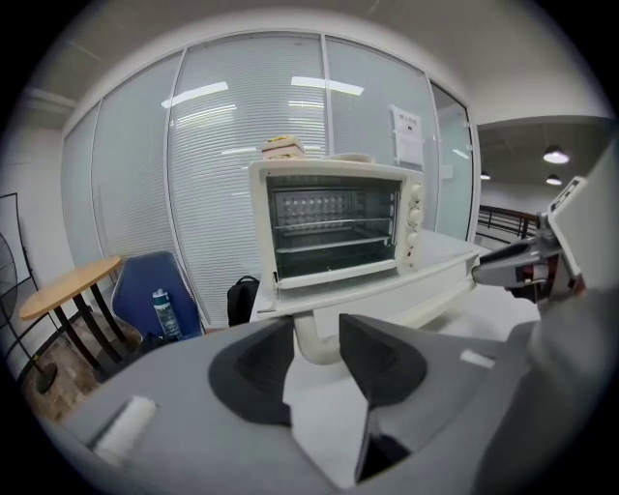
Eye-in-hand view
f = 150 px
Looking at this photo, is point (441, 248) farther from the camera than point (183, 262)?
=> no
which is nearer, point (209, 282) or point (190, 164)
=> point (190, 164)
How far away from the viewer does point (191, 174) sit?
=> 68.7 cm
What's the range from the camera to point (305, 280)?
=> 30.5 cm
Could you estimate how far point (211, 280) is from the camera?
=> 91.4 cm
